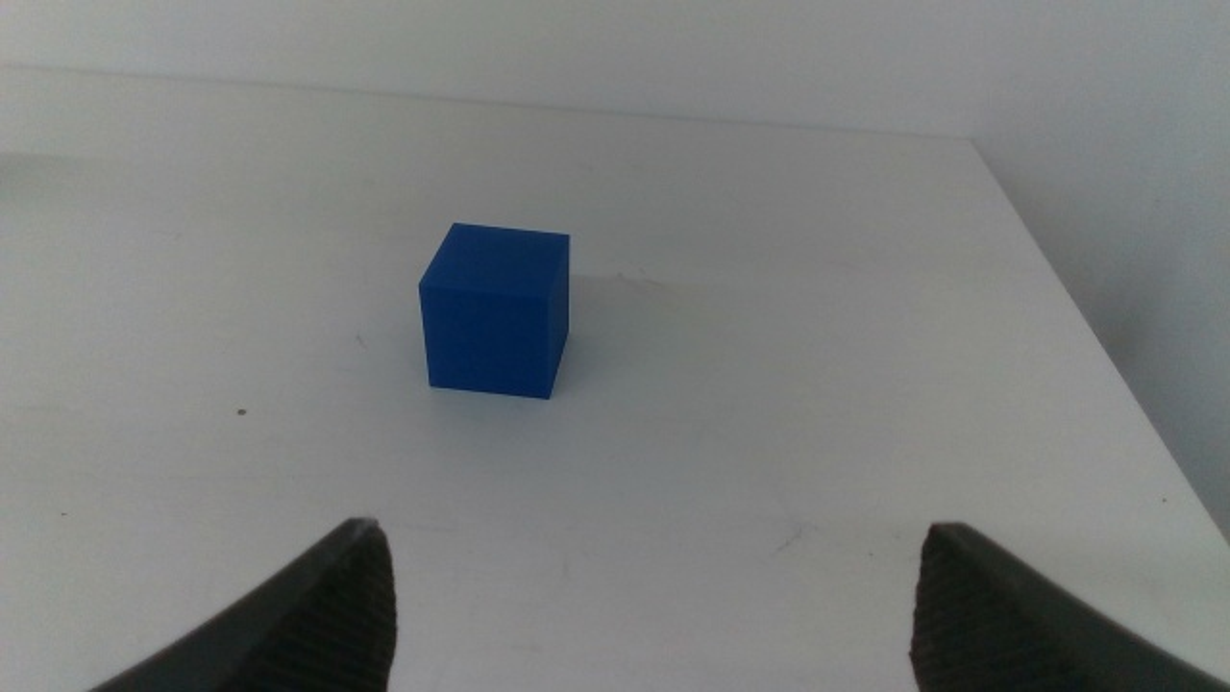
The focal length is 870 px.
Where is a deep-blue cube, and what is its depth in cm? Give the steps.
Position in the image: (492, 287)
Endpoints: (486, 390), (501, 229)
Span in the image = √((501 − 486)² + (390 − 229)²) = 162 px
True span ≈ 6.9 cm
Depth = focal length × true span ÷ span in the image = 870 × 6.9 ÷ 162 = 37.1 cm
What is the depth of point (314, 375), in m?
0.37
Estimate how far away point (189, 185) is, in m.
0.50
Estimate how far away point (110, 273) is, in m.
0.42
